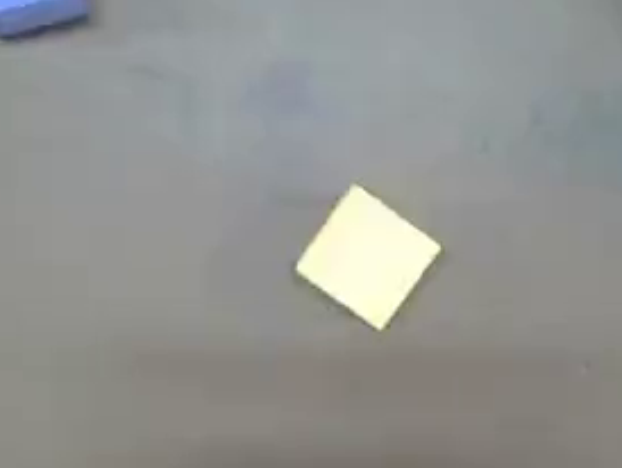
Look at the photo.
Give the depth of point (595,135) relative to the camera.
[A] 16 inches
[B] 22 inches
[B]
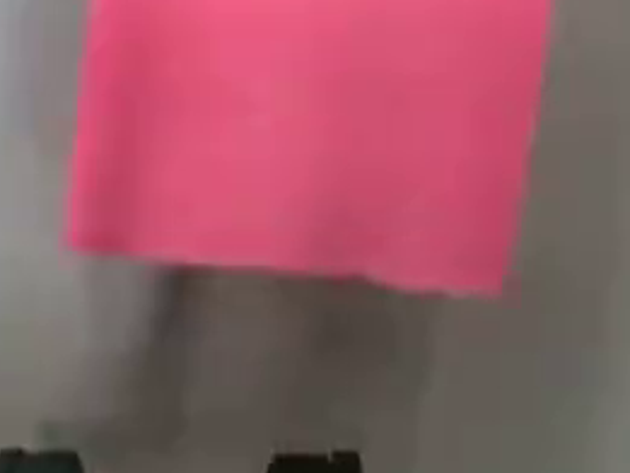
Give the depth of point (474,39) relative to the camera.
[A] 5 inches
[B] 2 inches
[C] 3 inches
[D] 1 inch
[A]
